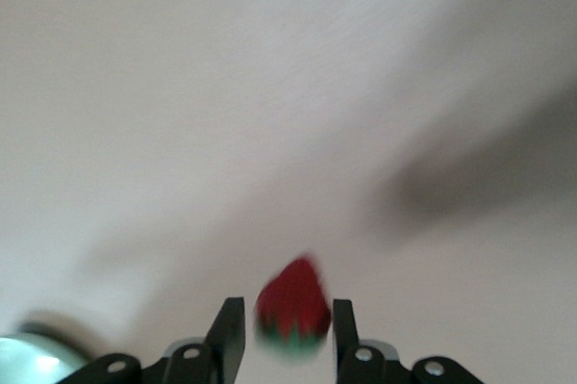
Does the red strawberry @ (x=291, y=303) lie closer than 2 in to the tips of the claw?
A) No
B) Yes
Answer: B
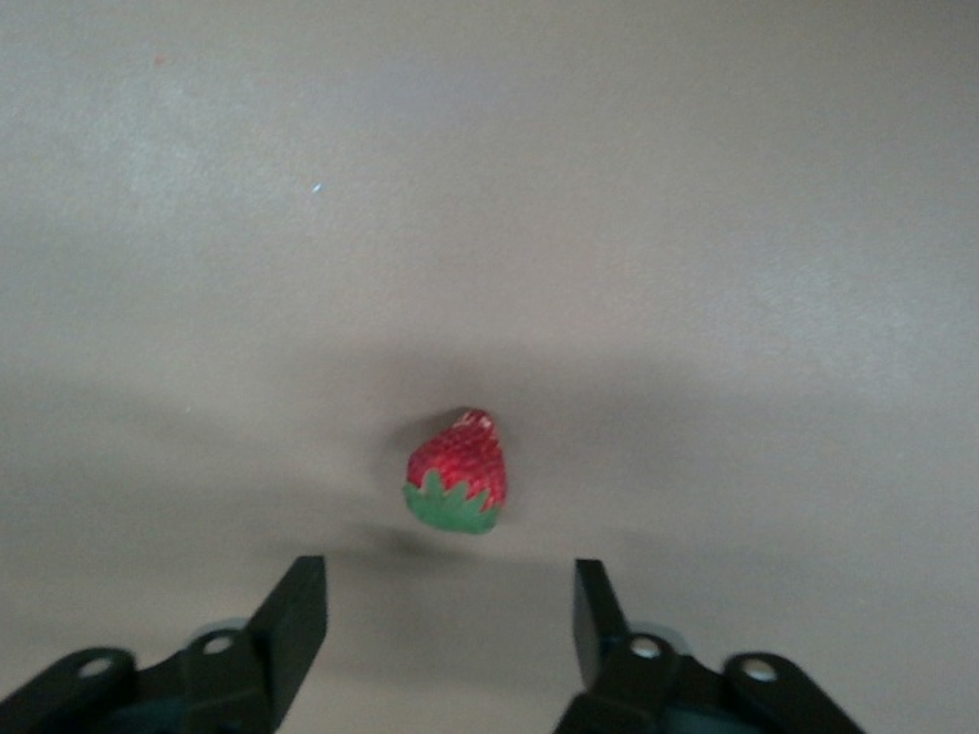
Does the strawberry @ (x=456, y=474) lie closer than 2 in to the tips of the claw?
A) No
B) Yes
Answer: B
